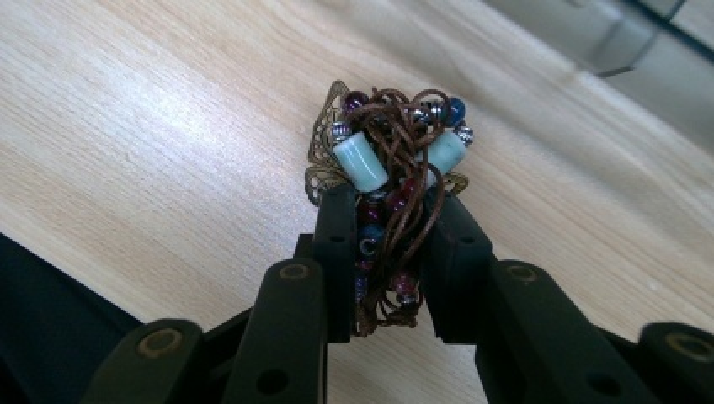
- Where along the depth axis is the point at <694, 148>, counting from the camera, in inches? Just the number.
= 4.5
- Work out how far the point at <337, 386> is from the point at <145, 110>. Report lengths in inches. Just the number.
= 4.7
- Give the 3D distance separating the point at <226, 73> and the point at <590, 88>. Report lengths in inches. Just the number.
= 4.6
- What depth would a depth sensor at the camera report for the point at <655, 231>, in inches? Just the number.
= 4.7
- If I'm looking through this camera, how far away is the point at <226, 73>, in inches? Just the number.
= 4.7
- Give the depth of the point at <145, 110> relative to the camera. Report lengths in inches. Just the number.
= 4.9
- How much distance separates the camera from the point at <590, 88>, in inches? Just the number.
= 4.5
